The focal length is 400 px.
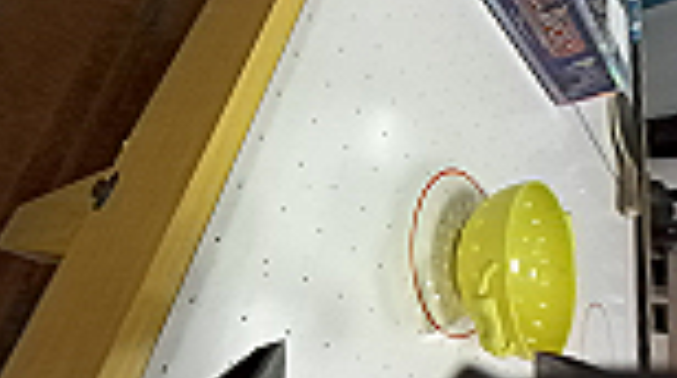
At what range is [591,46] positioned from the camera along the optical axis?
38.3 cm

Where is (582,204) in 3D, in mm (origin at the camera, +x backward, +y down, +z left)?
(-520, 20, -318)

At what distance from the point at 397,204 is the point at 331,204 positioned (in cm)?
5.7

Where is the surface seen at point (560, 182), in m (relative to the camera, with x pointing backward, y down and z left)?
(-0.468, -0.008, -0.260)

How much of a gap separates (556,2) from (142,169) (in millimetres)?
362

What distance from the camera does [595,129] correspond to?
0.597 meters

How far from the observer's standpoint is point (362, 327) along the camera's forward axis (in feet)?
0.722

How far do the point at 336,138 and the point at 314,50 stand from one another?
0.049 metres

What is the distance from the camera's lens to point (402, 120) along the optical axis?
0.866ft

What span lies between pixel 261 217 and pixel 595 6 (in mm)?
395

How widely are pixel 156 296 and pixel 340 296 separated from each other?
0.339 feet

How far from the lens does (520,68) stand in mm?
418

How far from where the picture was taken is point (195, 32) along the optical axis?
0.283 m

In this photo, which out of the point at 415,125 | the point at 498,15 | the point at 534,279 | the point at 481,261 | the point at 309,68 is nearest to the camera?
the point at 309,68

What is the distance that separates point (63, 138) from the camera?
0.787 meters

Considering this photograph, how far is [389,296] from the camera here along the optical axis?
0.781ft

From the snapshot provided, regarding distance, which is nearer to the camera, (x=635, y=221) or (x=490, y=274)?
(x=490, y=274)

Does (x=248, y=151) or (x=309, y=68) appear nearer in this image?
(x=248, y=151)

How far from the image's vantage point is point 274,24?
0.176 metres

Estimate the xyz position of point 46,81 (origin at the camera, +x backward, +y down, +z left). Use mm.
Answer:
(-779, -211, 572)

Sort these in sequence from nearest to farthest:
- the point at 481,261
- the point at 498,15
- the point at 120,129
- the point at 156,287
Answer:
1. the point at 156,287
2. the point at 481,261
3. the point at 498,15
4. the point at 120,129

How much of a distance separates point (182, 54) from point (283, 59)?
0.379ft

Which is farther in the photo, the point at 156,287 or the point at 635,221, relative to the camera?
the point at 635,221
